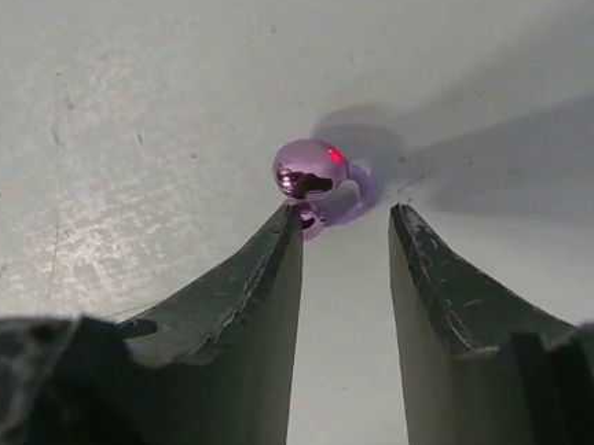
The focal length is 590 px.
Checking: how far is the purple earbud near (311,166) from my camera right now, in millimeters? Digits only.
154
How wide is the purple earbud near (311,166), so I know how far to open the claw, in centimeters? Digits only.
2.0
